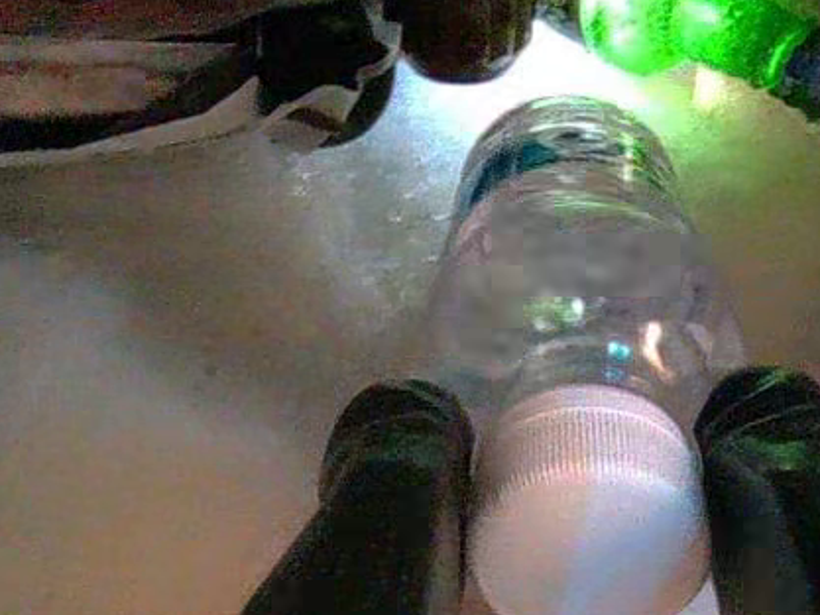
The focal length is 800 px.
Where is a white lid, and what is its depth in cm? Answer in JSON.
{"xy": [586, 529], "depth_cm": 8.8}
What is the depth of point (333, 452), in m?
0.085
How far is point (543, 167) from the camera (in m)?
0.162
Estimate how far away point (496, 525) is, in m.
0.090
